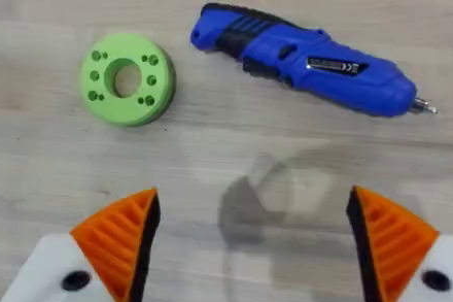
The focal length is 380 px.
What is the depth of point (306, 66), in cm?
32.0
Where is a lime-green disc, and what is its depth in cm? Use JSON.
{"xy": [124, 49], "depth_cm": 35.9}
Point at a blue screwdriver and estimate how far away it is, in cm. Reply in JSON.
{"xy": [288, 53], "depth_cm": 32.4}
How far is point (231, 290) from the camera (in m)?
0.373
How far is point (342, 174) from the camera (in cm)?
35.8
